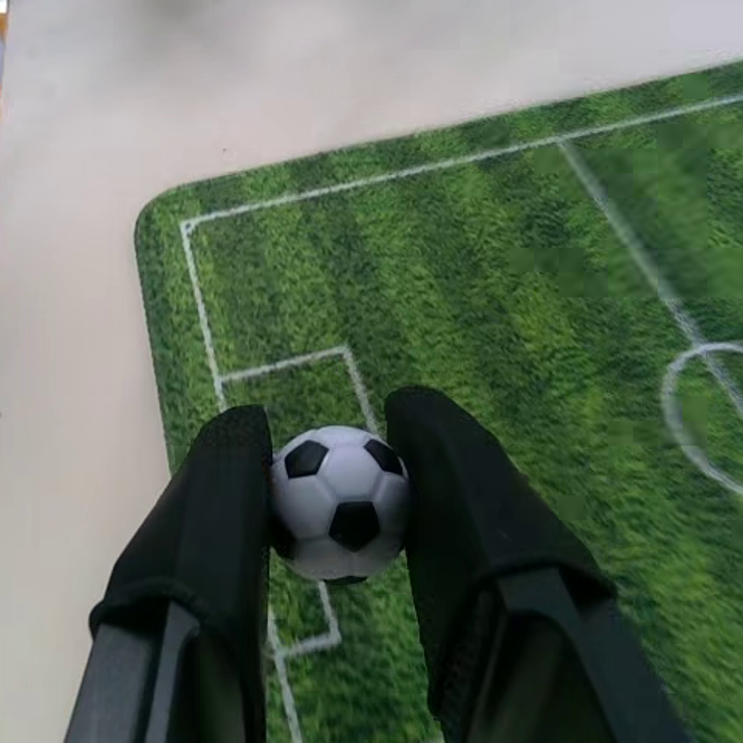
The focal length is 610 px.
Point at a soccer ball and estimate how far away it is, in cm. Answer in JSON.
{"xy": [341, 502], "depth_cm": 8.0}
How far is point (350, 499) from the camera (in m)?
0.08
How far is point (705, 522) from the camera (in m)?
0.12
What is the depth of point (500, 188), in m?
0.16
